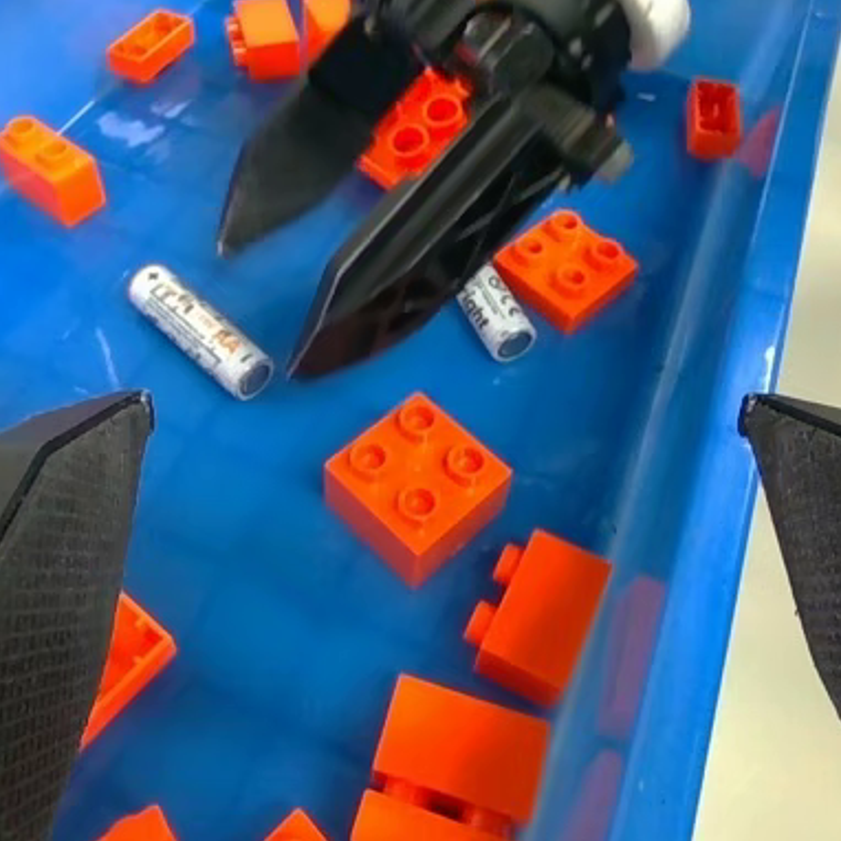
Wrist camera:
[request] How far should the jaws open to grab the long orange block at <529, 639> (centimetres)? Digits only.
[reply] 1.8
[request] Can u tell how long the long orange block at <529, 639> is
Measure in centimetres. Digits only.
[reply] 3.2
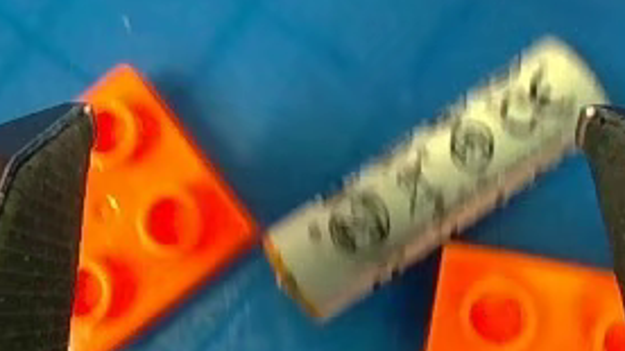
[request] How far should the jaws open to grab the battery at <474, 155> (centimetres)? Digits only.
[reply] 1.4
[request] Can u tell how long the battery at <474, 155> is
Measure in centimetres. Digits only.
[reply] 4.9
